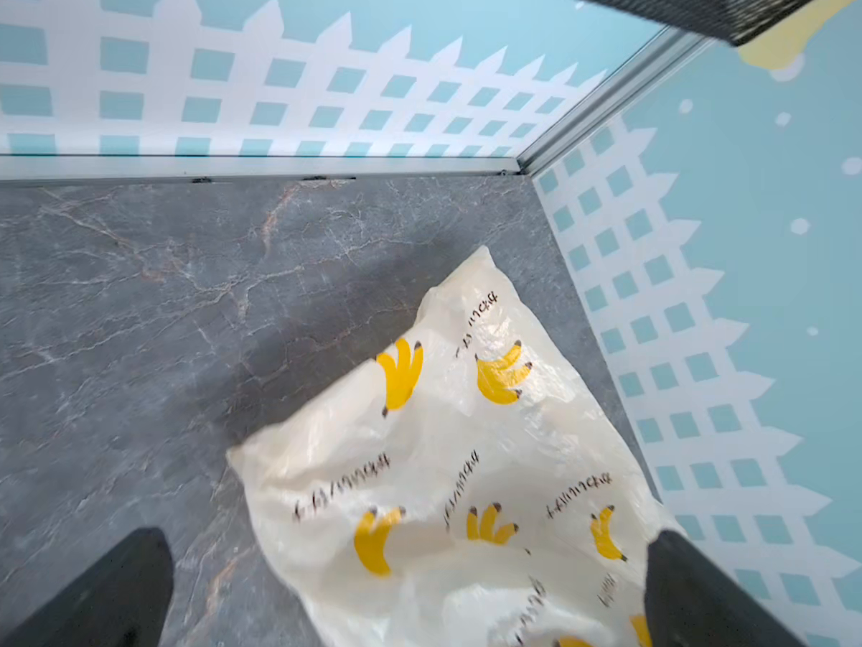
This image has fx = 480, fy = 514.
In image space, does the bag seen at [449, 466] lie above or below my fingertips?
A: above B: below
A
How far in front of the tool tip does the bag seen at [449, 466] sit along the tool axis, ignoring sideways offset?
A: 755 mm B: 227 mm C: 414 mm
B
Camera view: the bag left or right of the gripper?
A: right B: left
A
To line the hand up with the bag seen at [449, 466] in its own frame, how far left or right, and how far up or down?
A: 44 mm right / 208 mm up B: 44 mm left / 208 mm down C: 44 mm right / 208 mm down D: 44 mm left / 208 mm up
C
